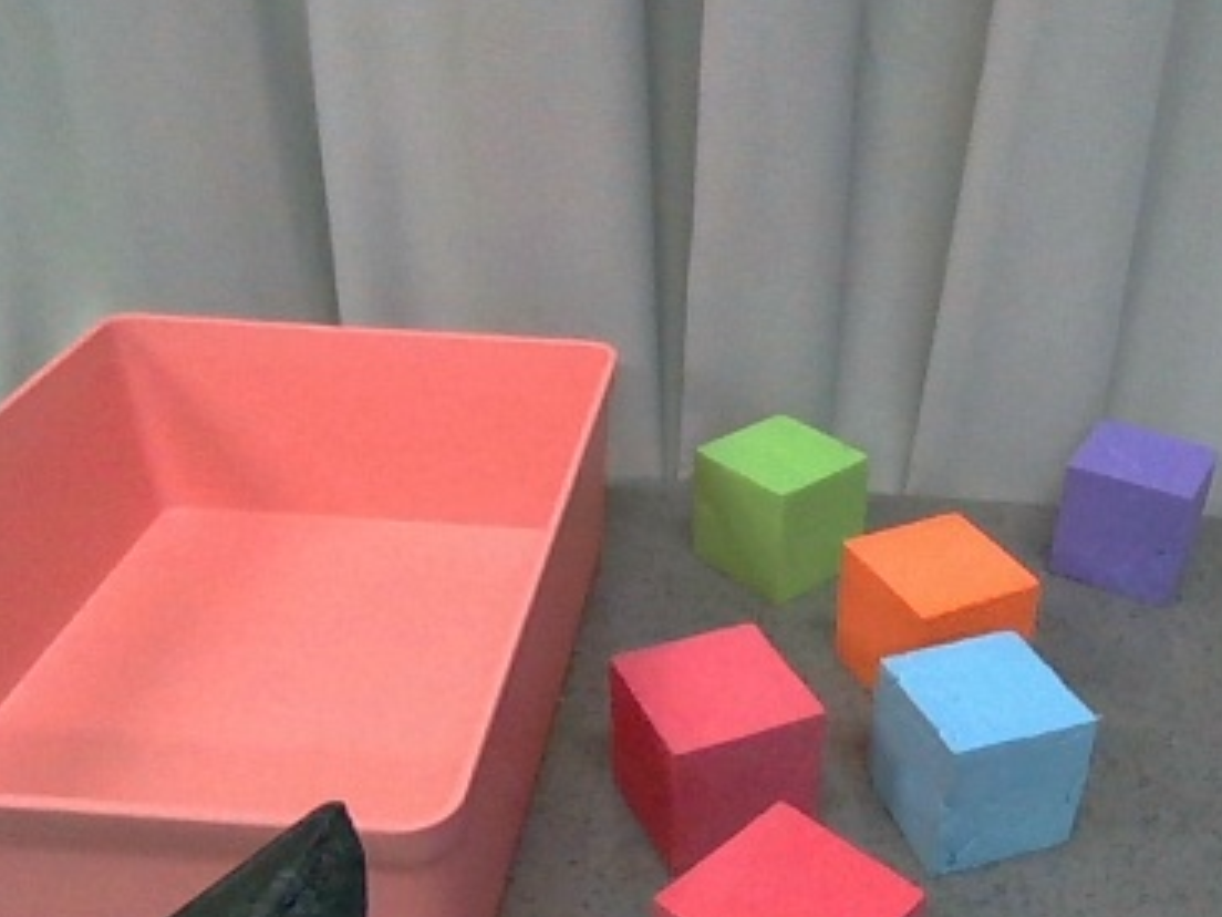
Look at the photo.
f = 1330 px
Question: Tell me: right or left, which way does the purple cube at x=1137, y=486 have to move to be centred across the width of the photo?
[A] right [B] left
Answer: [B] left

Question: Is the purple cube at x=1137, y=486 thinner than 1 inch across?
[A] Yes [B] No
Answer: [B] No

